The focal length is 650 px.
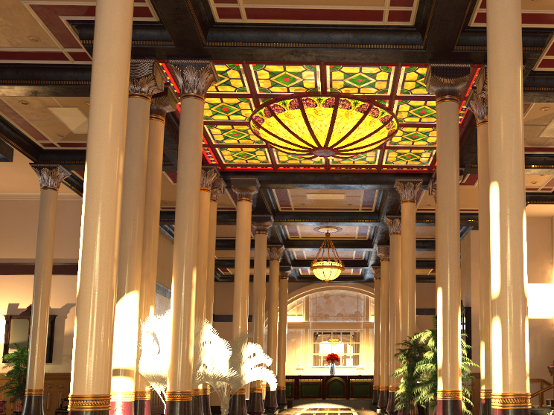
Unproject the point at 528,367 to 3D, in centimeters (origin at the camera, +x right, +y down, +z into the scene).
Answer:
(237, 148, 571)

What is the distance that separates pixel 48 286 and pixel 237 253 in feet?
13.6

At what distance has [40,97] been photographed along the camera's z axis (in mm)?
12761

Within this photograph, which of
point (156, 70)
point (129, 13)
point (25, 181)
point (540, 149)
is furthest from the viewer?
point (25, 181)

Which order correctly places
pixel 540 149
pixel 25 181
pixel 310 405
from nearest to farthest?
pixel 540 149, pixel 25 181, pixel 310 405

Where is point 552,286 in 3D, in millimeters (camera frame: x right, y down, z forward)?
(8739, 2440, 19526)

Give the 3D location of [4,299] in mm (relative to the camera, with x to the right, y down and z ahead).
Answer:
(-7342, 2569, 18612)

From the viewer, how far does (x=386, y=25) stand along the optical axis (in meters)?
9.77

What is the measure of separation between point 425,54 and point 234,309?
773cm

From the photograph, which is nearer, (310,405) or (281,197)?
(281,197)

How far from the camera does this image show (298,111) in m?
12.2

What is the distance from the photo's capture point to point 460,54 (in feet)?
32.3

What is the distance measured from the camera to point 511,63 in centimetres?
645

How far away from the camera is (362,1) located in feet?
30.4

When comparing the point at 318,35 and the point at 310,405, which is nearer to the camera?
the point at 318,35

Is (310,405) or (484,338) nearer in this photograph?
(484,338)

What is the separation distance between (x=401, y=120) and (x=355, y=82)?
186cm

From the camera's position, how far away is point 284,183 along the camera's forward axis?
1629 centimetres

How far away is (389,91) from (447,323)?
461 centimetres

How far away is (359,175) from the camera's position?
16.1 meters

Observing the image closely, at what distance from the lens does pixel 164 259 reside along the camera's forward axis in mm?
22886

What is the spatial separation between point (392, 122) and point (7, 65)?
21.9ft

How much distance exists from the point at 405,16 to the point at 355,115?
2847 mm
